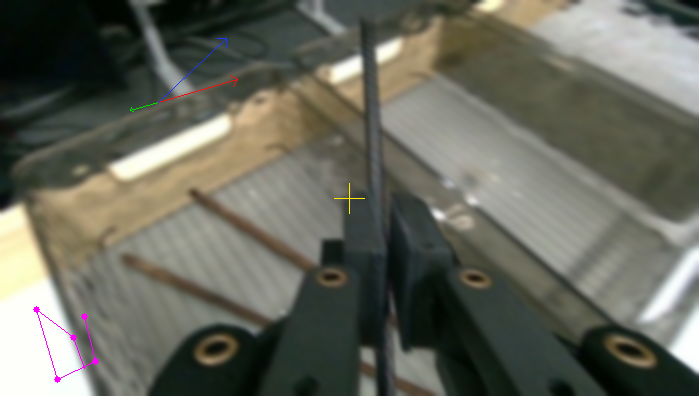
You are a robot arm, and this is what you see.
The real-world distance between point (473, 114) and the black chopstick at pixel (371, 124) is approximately 0.245 meters.
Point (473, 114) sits 0.329 meters from the camera.
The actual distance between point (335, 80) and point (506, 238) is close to 0.195 meters.
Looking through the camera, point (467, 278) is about 0.072 meters away.
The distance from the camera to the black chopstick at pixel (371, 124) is 0.116 meters.
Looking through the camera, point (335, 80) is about 0.298 meters away.
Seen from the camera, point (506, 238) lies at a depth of 0.169 meters.
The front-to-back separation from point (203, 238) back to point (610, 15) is 0.110 meters.
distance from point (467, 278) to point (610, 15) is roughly 0.419 meters
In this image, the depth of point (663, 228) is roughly 0.264 meters.
